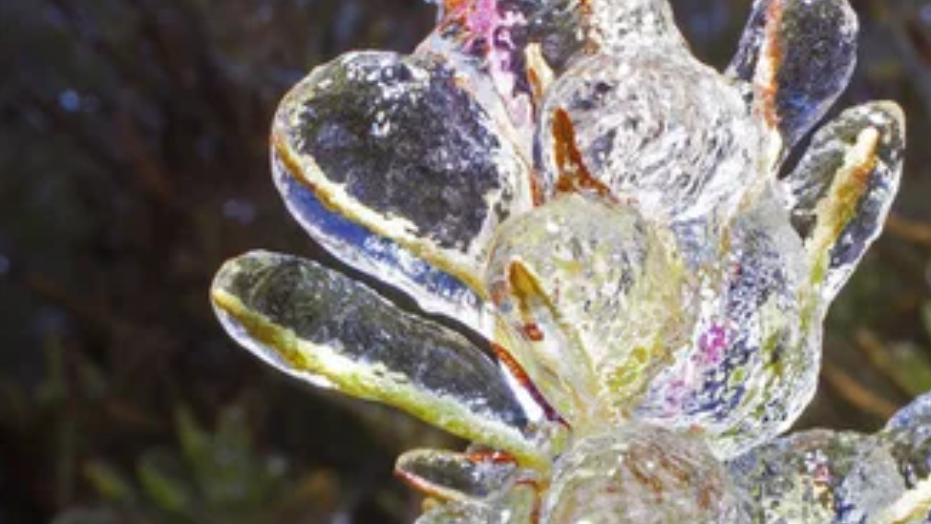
At what distance from the camera does the ice droplet at (399, 173) appear? Answer in a sentence.
I'd estimate 186 mm.
What's the distance from my viewpoint to the green leaf at (370, 347)? Tell me briefly.
189 mm, roughly.
Please tell me the depth of point (345, 81) as seen from the camera. Tell me briefly.
185 mm or so.
What's the distance from my viewpoint to point (806, 233)? Tell me briefly.
193 mm.
